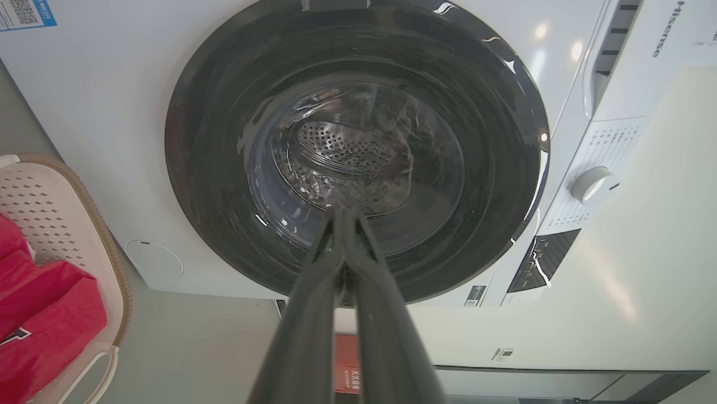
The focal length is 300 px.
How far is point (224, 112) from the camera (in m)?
0.353
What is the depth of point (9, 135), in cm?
38.9
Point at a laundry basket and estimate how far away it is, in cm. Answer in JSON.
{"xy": [25, 184], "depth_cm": 33.3}
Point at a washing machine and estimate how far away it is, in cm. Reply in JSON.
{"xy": [258, 89], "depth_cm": 34.3}
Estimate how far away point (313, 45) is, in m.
0.306
